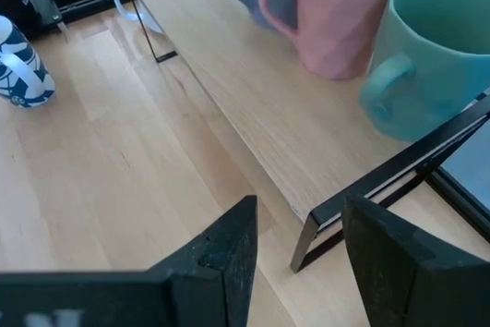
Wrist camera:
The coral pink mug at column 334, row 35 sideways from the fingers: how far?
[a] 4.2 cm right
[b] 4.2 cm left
a
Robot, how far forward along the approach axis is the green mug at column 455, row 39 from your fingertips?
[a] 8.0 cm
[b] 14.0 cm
b
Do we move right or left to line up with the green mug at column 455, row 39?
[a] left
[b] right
b
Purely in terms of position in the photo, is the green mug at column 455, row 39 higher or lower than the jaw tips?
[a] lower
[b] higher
b
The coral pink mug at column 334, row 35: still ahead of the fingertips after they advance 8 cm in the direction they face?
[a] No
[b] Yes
b
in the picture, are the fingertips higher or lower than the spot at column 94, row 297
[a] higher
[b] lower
a
